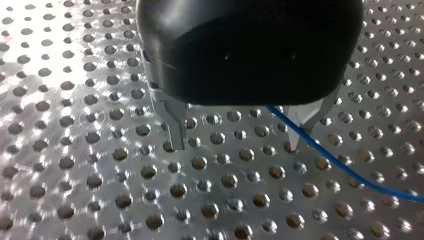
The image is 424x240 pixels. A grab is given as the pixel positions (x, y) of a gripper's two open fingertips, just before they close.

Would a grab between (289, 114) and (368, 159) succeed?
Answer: No

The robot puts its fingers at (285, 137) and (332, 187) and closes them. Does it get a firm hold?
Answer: Yes

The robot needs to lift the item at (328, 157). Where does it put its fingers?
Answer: [[317, 137], [317, 181]]

